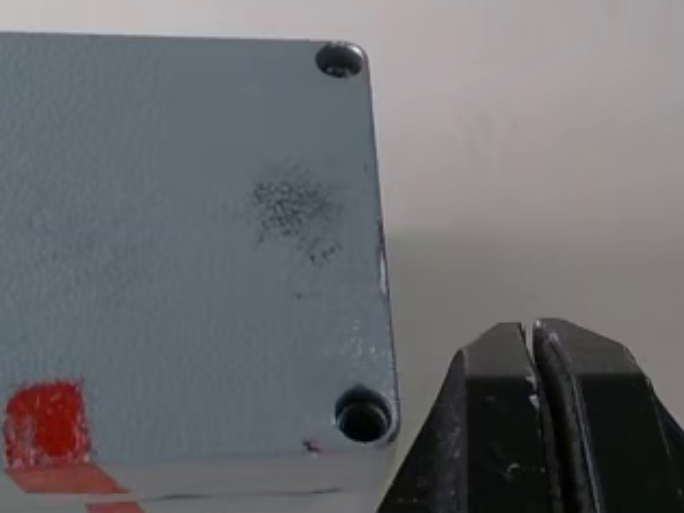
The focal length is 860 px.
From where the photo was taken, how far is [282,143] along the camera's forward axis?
0.13 m

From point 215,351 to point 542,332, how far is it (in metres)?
0.04

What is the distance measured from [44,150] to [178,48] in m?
0.03

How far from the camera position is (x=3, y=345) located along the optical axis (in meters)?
0.11

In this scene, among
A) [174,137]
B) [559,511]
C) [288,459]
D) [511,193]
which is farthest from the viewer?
[511,193]

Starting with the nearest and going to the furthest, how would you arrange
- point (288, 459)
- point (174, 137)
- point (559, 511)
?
point (559, 511)
point (288, 459)
point (174, 137)

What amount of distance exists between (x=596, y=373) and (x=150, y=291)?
60mm

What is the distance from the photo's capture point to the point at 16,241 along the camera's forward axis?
11.6cm

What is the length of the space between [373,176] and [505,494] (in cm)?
6.7

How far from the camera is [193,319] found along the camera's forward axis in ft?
0.36

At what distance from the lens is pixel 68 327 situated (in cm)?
11.0

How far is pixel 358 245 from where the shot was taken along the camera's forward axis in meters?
0.12

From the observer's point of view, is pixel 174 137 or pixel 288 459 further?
pixel 174 137

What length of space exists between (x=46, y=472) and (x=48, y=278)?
0.081 feet

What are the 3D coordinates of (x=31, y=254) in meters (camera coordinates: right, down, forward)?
(-0.039, 0.000, 0.115)

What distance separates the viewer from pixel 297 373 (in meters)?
0.11

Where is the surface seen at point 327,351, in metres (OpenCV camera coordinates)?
(-0.001, 0.012, 0.109)

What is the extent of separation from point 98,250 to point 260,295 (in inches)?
0.86

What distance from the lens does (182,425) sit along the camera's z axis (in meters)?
0.10

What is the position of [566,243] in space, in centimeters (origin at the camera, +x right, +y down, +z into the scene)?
(5.2, -0.3, 19.4)

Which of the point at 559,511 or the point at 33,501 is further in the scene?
the point at 33,501

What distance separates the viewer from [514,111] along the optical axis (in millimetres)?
216

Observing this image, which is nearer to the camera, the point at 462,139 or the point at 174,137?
the point at 174,137
